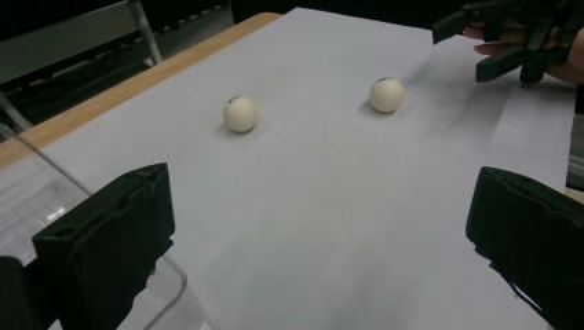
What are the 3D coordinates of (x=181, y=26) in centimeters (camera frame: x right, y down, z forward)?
(-70.0, -87.5, 187.6)

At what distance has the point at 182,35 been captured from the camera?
191.9 centimetres

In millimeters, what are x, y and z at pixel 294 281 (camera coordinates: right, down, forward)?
(1, 88, 226)

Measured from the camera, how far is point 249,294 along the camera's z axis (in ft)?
0.72

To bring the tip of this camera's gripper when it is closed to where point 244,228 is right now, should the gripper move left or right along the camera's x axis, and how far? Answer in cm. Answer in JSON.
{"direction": "left", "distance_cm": 5.1}

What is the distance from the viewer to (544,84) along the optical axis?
0.39 m

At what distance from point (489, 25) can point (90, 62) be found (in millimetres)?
1965

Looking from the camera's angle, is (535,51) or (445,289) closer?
(445,289)

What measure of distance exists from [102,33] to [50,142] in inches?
55.95

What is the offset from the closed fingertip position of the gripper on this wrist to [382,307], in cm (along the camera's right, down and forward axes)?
(5.4, 9.3, 9.7)

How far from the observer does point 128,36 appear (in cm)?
169.9

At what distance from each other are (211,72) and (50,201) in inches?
10.79

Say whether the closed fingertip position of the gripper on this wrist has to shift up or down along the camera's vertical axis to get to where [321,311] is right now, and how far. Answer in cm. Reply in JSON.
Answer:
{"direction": "down", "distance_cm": 9.6}

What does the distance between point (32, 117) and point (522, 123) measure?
203.1 centimetres

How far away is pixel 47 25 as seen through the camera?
1.32 metres

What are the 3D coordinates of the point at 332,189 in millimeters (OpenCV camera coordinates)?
(39, 23, 288)

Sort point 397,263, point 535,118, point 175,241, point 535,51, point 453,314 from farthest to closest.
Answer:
point 535,118 → point 535,51 → point 175,241 → point 397,263 → point 453,314

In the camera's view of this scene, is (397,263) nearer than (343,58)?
Yes

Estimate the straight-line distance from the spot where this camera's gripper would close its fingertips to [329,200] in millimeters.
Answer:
169

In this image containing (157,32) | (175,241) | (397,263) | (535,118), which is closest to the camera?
(397,263)

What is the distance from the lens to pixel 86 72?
1.70m

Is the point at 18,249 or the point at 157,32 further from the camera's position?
the point at 157,32

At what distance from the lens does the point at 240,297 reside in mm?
219

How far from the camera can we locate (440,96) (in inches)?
15.12

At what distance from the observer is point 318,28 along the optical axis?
0.56m

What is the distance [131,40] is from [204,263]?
1.90 m

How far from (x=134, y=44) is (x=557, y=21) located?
6.495 feet
